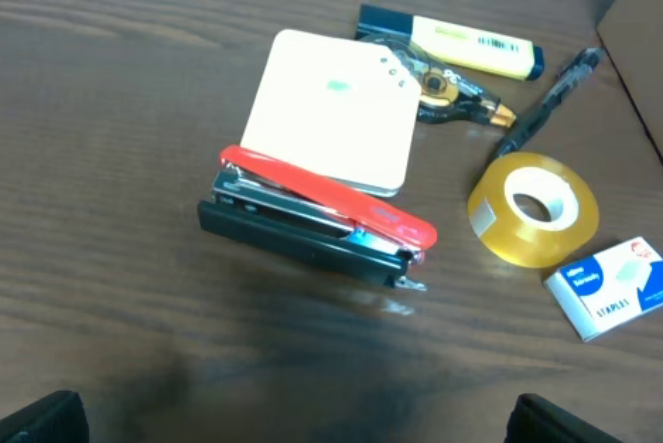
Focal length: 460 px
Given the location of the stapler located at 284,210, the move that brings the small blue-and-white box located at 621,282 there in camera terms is 14.7 centimetres to the left, 3.1 centimetres up and 0.2 centimetres back.
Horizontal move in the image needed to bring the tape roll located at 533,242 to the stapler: left.
